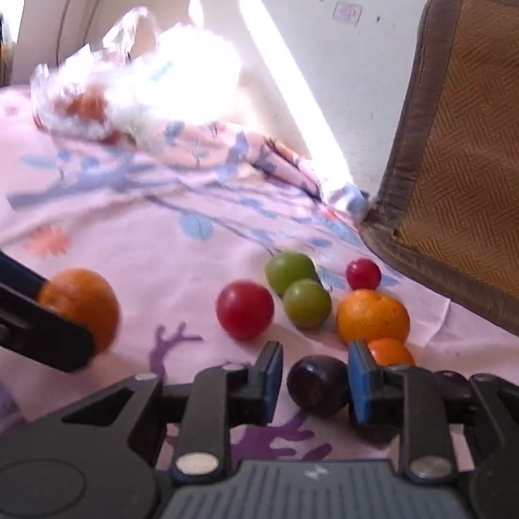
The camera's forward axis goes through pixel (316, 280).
**Question:** Could you estimate the x, y, z coordinates of the dark plum relative to the camera? I'd like them in centimetres, and the axes are x right, y down, z forward.
**Answer:** [0.2, 5.3, 15.9]

**Question:** Give me the signed offset of the large mandarin from the camera along each of the axes x right, y down, z forward, in centimetres.
**Answer:** [3.1, 3.1, 20.3]

